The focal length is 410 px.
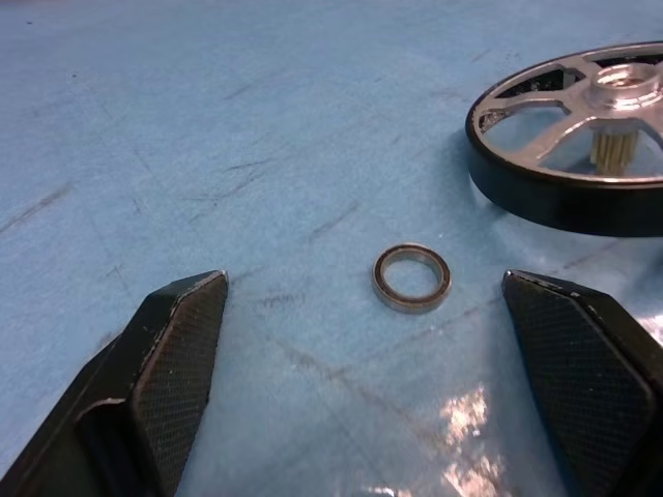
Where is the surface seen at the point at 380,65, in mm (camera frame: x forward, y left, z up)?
(193, -23, 88)

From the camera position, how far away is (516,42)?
0.654 ft

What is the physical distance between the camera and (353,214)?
0.13 meters

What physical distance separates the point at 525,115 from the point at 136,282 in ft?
0.50

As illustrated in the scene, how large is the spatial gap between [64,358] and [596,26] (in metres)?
0.27

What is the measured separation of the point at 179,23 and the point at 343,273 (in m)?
0.21

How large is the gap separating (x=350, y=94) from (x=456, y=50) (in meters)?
0.07

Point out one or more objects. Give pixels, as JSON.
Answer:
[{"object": "tiny dark ring", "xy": [413, 278]}]

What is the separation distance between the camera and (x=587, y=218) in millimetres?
99

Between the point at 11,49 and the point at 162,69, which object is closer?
the point at 162,69

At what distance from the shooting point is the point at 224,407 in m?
0.09

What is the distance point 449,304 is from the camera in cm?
10.7

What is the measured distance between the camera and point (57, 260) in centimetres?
12.2

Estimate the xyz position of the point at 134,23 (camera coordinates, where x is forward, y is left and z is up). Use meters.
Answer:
(0.240, 0.118, 0.136)

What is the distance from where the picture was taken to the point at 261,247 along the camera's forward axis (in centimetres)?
12.2

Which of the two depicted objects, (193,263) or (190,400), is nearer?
(190,400)

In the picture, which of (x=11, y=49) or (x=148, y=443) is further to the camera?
(x=11, y=49)

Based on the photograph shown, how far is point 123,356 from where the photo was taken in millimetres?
65
